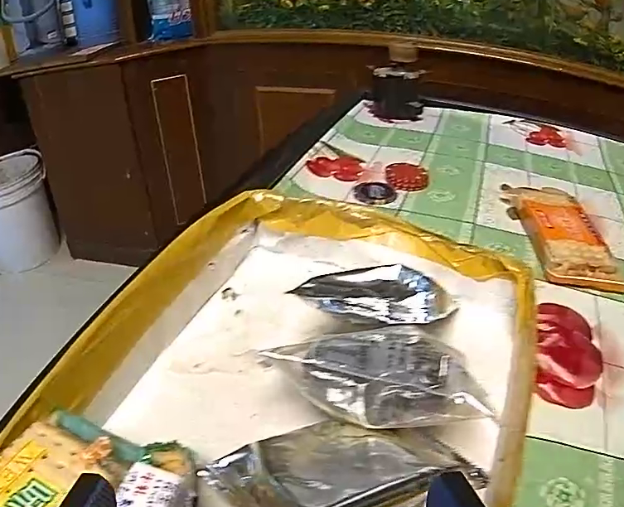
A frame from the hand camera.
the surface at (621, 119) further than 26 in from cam Yes
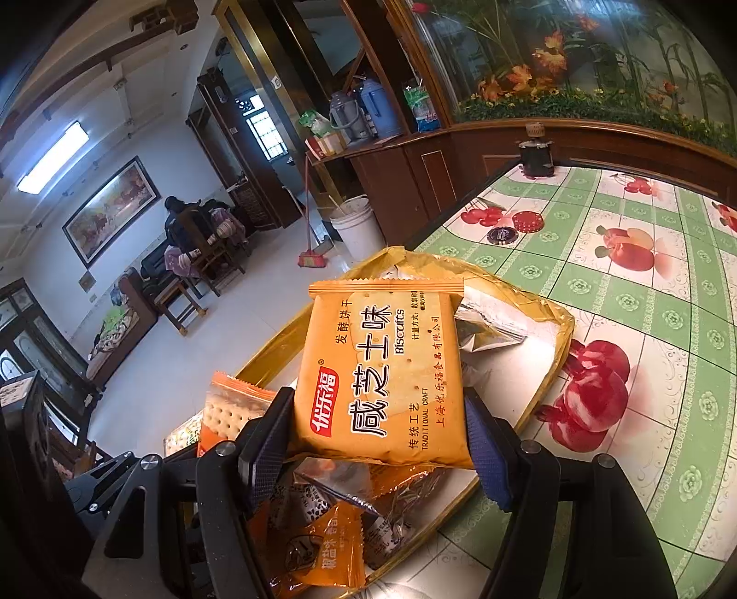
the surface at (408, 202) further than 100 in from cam No
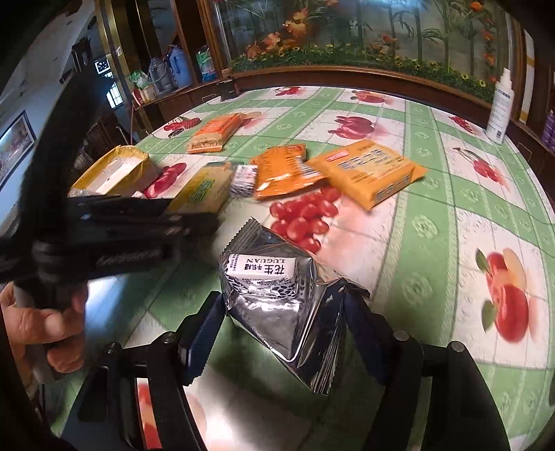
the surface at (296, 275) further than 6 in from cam No
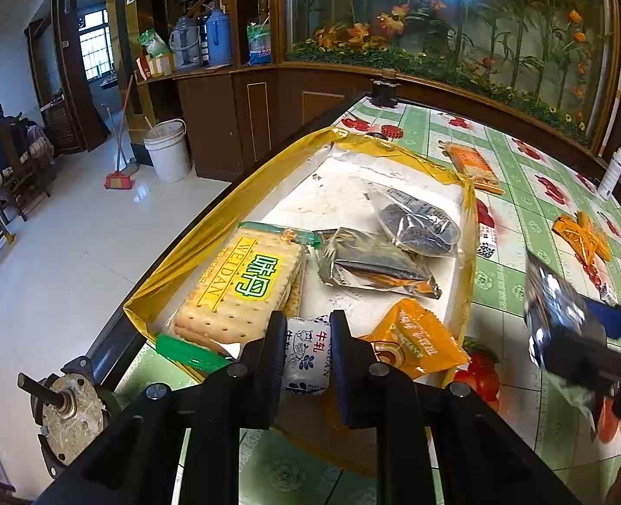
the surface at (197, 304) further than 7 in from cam No
